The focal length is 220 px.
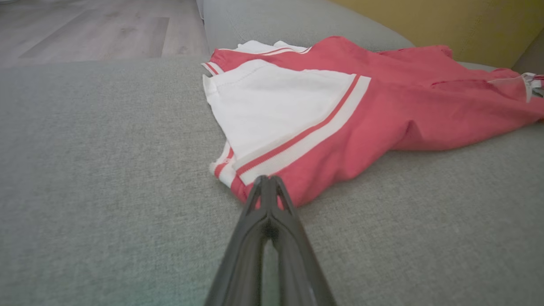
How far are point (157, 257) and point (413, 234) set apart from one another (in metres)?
0.13

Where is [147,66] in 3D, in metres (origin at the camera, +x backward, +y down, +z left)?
(-0.245, -0.098, 0.140)

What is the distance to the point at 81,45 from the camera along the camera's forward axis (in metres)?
1.21

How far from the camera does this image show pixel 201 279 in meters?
0.09

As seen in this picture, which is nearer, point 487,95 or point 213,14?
point 487,95

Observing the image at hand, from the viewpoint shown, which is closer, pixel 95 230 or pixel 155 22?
pixel 95 230

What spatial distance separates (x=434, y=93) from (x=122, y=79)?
0.29 meters

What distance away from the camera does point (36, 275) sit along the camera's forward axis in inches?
3.19

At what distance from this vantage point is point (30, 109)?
0.538 ft

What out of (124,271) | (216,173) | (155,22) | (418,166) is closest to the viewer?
(124,271)

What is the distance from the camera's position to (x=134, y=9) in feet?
6.41

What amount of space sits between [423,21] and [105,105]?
853 millimetres

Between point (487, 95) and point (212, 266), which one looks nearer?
point (212, 266)

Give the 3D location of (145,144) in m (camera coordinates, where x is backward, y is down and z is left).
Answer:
(-0.142, -0.006, 0.084)

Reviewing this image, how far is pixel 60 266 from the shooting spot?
0.09 meters

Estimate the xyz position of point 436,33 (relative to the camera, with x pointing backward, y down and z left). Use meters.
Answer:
(-0.636, -0.347, -0.476)

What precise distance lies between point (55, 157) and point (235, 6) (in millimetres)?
748

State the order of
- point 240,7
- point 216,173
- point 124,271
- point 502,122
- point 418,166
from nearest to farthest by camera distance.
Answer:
point 124,271 → point 216,173 → point 418,166 → point 502,122 → point 240,7

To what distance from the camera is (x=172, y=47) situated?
1.32m

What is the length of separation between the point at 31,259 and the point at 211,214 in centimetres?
8.0

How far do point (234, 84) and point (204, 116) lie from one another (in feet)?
0.14

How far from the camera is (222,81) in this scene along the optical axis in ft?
0.65

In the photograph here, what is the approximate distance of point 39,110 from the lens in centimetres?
16.3
